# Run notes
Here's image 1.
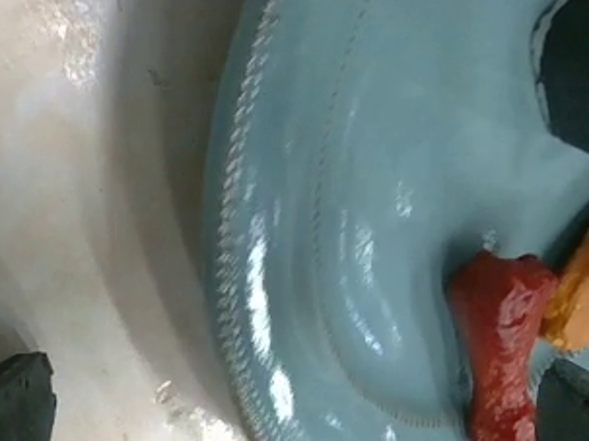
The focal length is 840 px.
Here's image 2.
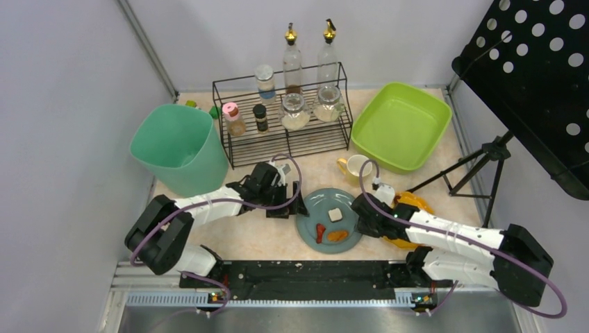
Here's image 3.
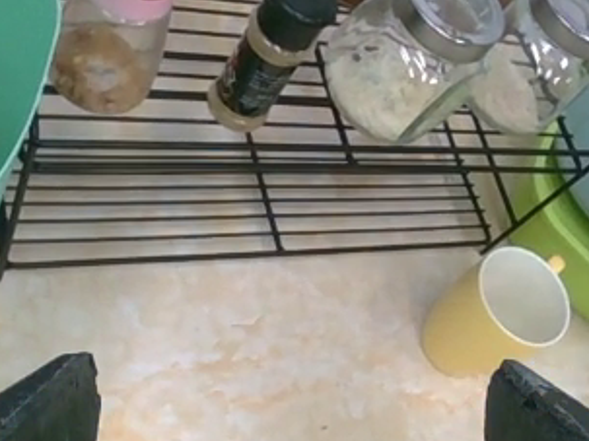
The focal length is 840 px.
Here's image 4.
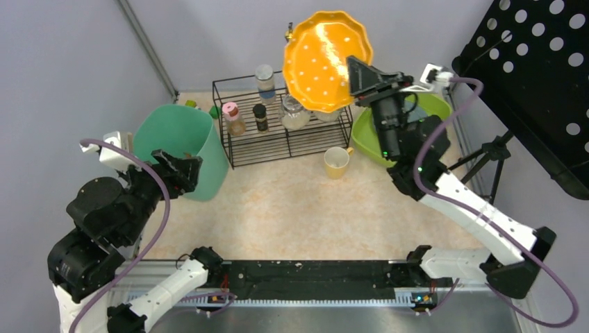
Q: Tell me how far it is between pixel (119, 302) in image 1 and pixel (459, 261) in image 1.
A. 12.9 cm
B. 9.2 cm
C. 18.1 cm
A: B
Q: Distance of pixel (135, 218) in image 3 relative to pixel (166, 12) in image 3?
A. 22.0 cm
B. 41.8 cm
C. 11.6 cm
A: A
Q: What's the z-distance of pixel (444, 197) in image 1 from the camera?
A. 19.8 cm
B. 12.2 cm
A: A
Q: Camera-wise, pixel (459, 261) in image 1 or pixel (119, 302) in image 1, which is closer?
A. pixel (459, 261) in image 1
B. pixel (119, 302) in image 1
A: B
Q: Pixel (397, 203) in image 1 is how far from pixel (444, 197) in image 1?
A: 1.5 cm
